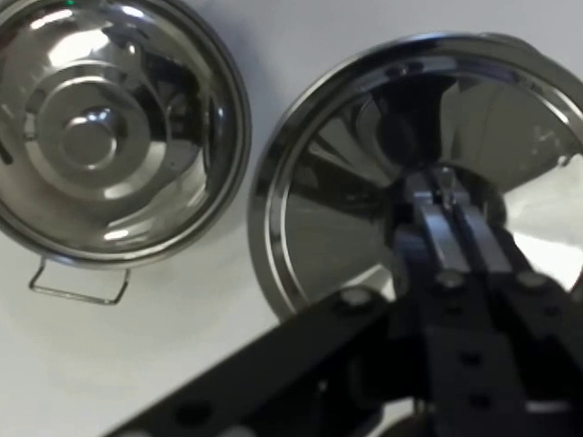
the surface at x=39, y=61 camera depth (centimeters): 21.3
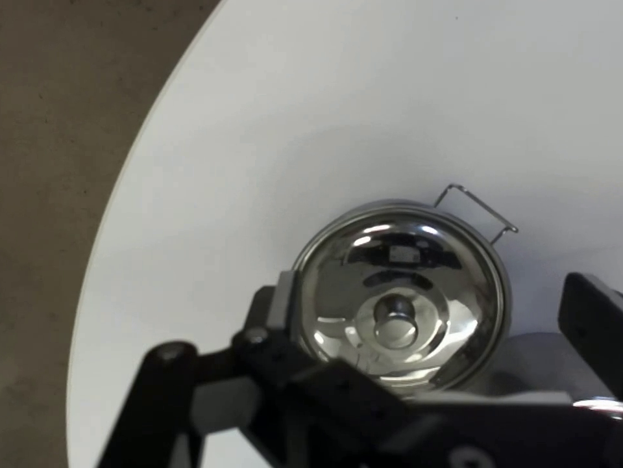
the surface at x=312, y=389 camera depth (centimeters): 9.0
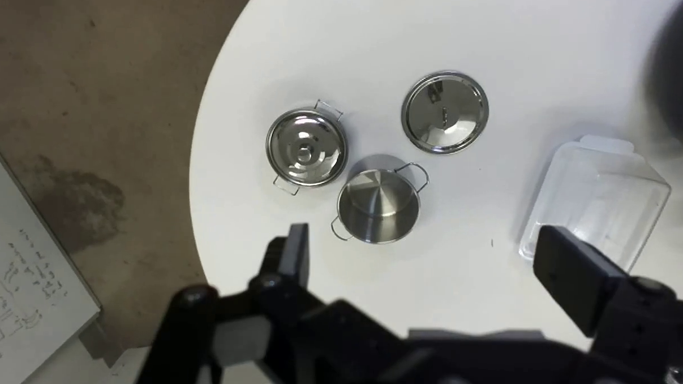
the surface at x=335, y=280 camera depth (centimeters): 61.1
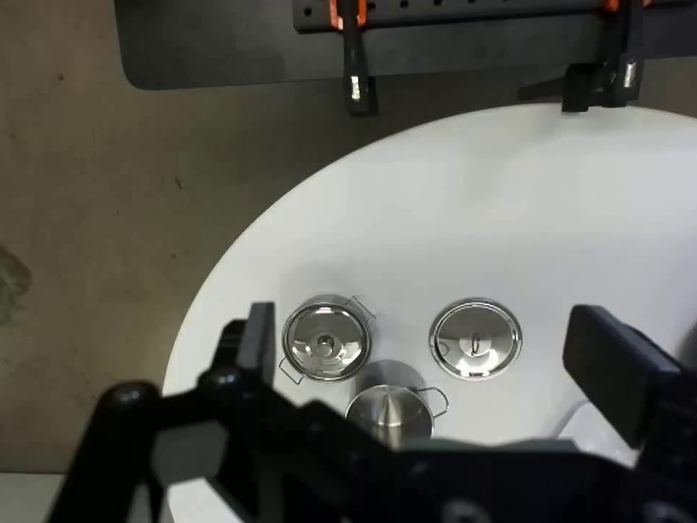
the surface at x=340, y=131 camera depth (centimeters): 132.8
